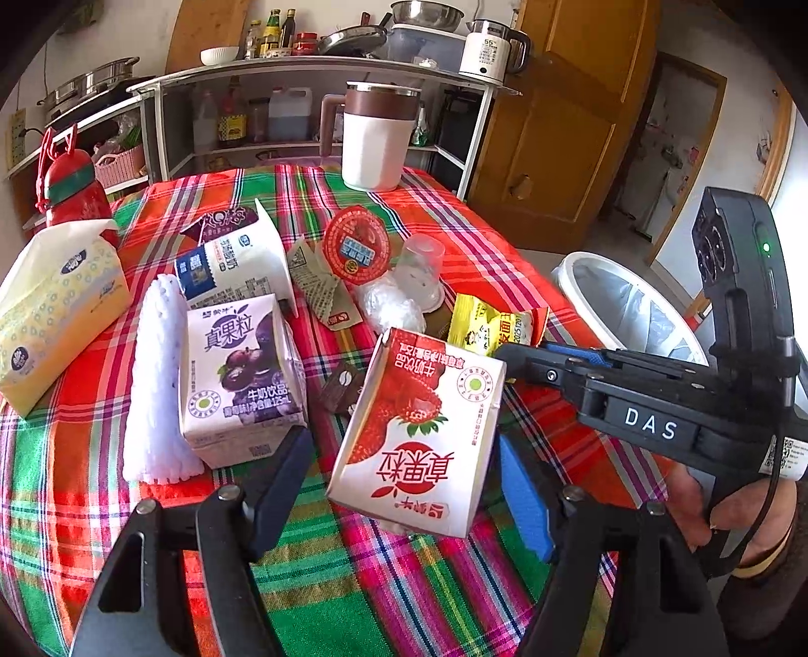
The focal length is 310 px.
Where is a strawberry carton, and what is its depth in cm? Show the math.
Position in the image: (418, 434)
Opposite edges: (353, 412), (490, 458)
Size in the image = √((490 - 353)² + (458 - 412)²) = 145 px
Real size ≈ 5.1 cm
Distance = focal length × real size / size in the image = 310 × 5.1 / 145 = 10.9 cm
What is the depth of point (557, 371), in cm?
13.1
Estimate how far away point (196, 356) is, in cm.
11.5
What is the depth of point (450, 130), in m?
1.01
